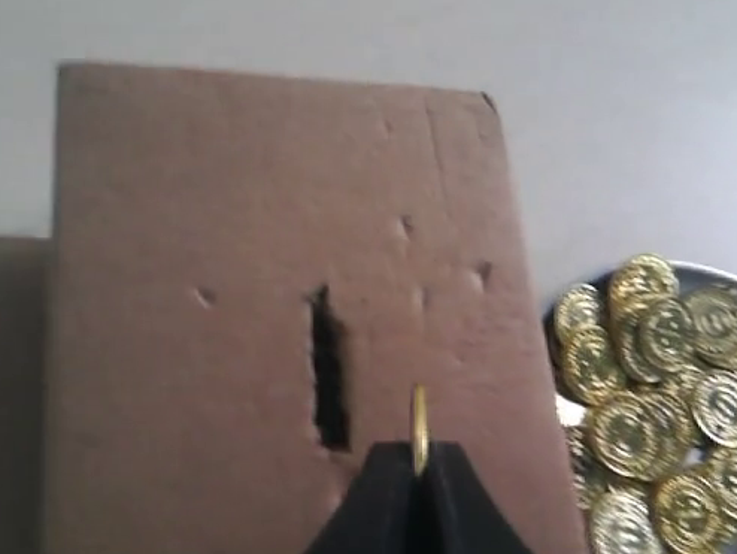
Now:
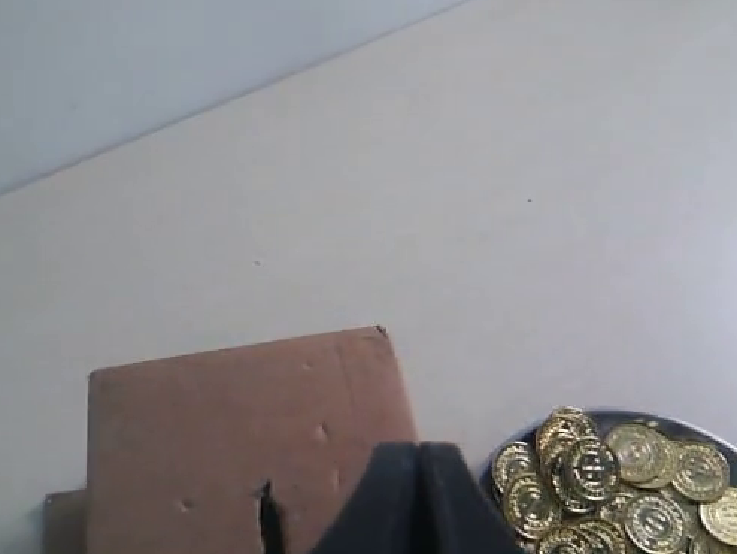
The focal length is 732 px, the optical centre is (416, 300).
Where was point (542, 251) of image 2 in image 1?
[634, 59]
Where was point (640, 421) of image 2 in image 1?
[726, 287]
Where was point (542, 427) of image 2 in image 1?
[618, 273]
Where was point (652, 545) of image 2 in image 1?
[720, 433]
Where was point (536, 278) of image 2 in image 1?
[623, 91]
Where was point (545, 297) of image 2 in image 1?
[631, 118]
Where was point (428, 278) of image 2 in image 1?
[494, 62]
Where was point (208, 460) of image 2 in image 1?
[238, 236]
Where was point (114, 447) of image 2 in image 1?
[93, 188]
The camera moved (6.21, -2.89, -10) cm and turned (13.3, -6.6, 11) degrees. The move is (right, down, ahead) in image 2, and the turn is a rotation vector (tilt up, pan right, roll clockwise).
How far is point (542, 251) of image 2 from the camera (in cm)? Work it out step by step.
Match in image 1: (634, 59)
Lens distortion: small
Corrected for the turn = (634, 59) rotated by (-13.3, 6.6, -11) degrees = (681, 187)
Disparity in x = 681 − 542 = 139 px
Pixels from centre = 681 − 416 = 265 px
Depth = (focal length × move right − pixels from centre × move ahead) ÷ disparity = (732 × 6.21 − 265 × (-10)) ÷ 139 = (4545.72 − (-2650)) ÷ 139 = 7195.72 ÷ 139 = 51.8 cm
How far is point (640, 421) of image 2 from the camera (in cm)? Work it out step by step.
Match in image 1: (726, 287)
Lens distortion: small
Corrected for the turn = (726, 287) rotated by (-13.3, 6.6, -11) degrees = (844, 390)
Disparity in x = 844 − 640 = 204 px
Pixels from centre = 844 − 416 = 428 px
Depth = (focal length × move right − pixels from centre × move ahead) ÷ disparity = (732 × 6.21 − 428 × (-10)) ÷ 204 = (4545.72 − (-4280)) ÷ 204 = 8825.72 ÷ 204 = 43.3 cm
